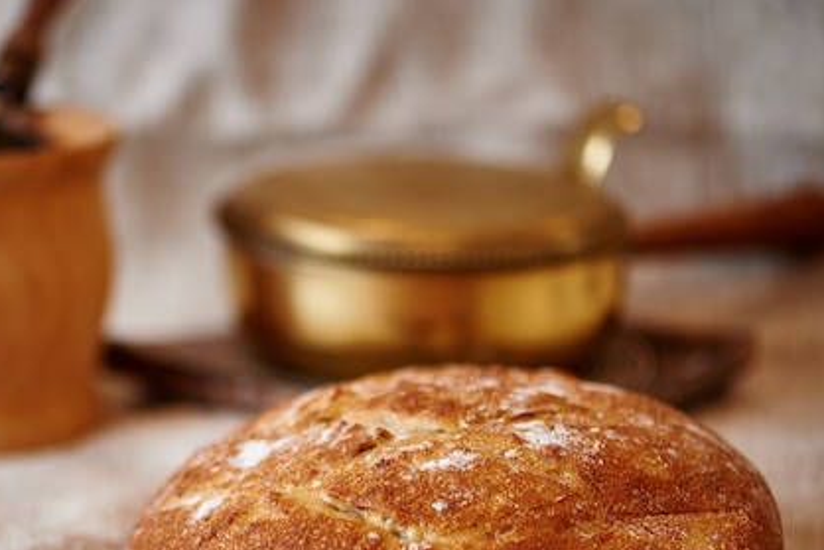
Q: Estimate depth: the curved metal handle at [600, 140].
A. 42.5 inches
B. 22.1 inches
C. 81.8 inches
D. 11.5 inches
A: A.
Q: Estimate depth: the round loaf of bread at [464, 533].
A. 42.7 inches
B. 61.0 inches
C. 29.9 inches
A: C.
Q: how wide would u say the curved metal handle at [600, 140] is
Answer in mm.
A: 17 millimeters
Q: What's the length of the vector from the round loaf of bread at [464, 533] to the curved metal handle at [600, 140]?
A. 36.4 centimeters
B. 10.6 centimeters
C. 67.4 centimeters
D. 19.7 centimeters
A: A.
